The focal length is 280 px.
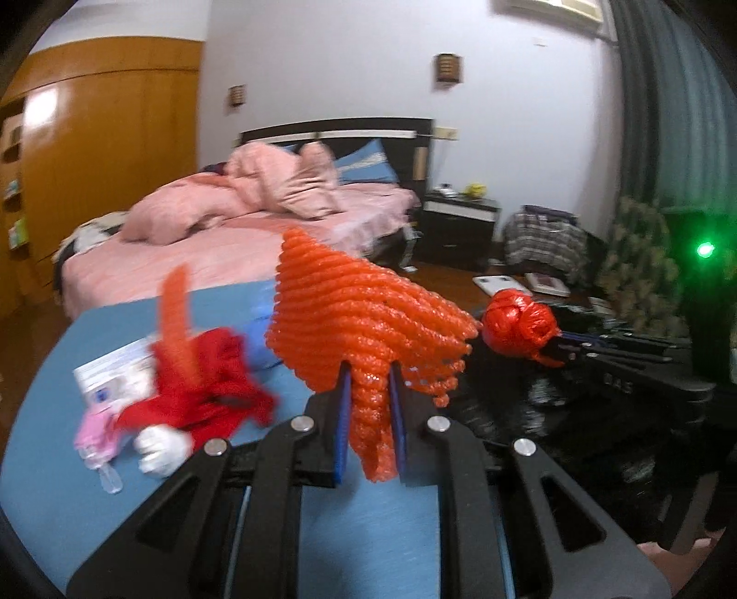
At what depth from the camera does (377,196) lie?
1.653 meters

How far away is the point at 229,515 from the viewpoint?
0.050 metres

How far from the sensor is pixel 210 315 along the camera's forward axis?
0.366m

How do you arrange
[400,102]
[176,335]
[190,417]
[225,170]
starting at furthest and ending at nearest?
[400,102] > [225,170] > [176,335] > [190,417]

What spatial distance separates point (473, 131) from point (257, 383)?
217.3 cm

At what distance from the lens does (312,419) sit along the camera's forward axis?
0.078m

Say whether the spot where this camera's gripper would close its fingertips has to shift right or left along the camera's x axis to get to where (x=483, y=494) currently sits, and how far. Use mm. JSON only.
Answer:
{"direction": "right", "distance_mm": 25}

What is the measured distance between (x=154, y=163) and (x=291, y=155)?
2363 mm

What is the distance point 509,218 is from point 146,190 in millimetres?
3608

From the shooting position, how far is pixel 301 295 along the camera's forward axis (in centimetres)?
16.8

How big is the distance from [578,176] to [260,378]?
232.7 centimetres

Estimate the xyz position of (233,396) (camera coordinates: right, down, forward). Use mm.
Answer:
(-117, 81, 214)

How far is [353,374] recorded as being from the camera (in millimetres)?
120

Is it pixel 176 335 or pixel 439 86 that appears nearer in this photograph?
pixel 176 335

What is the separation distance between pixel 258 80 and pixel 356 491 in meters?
3.271

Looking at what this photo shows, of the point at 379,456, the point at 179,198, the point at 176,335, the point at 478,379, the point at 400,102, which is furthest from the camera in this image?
the point at 400,102

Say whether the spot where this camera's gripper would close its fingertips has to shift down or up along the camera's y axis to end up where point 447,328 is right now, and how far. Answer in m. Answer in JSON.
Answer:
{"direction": "up", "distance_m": 0.023}

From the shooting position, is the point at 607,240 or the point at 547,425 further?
the point at 607,240

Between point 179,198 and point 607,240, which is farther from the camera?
point 607,240

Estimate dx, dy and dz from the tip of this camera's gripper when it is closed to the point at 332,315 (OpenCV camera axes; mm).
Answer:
(-19, -28, 11)

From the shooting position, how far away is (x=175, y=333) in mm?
214

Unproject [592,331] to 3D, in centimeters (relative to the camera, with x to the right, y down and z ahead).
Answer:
(34.8, 4.6, 34.1)

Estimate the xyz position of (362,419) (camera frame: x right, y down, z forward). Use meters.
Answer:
(-0.003, 0.050, 0.114)

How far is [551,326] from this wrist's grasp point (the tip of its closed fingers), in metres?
0.131

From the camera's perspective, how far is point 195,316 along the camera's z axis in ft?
1.187

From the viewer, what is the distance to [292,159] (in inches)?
48.54

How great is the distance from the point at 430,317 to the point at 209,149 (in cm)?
371.0
